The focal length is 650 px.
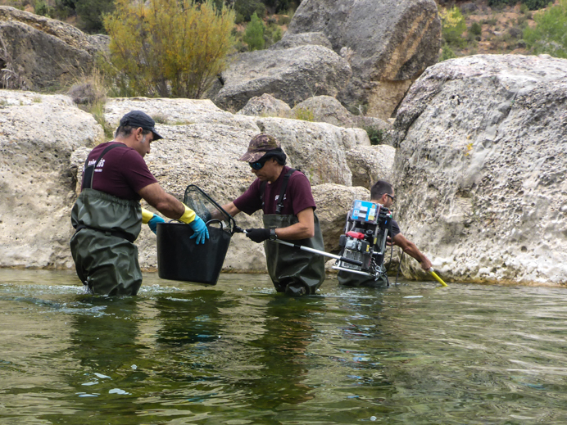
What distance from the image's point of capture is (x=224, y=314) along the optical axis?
429 cm

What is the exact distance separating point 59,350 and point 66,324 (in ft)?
2.39

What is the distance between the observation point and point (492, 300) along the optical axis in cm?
565

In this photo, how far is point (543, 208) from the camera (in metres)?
7.34

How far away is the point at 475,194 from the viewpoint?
7.91 m

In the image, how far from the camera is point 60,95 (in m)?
10.5

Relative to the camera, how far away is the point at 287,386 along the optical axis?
242 centimetres

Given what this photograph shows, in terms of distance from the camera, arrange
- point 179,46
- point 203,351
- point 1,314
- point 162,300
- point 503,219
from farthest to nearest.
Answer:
1. point 179,46
2. point 503,219
3. point 162,300
4. point 1,314
5. point 203,351

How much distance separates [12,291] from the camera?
5126mm

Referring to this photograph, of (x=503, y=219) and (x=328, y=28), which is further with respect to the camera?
(x=328, y=28)

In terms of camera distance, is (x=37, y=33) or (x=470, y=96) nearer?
(x=470, y=96)

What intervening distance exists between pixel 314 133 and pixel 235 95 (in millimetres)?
6474

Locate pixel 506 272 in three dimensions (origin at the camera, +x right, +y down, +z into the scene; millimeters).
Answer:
(2453, 661, 7429)

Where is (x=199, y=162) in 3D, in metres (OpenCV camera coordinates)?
(-1.16, -0.69, 8.90)

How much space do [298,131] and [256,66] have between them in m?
8.30

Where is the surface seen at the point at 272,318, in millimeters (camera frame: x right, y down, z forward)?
(-72, 676, 4145)

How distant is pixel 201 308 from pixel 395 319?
4.39 ft

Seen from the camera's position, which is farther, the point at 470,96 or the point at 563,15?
the point at 563,15

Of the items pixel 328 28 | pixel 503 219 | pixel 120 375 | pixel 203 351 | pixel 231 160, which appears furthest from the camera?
pixel 328 28

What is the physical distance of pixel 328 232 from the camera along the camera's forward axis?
8.69 meters

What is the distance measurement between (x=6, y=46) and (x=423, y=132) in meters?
10.2

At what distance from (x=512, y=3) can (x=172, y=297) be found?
49.9 m

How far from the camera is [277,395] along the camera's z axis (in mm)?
2303
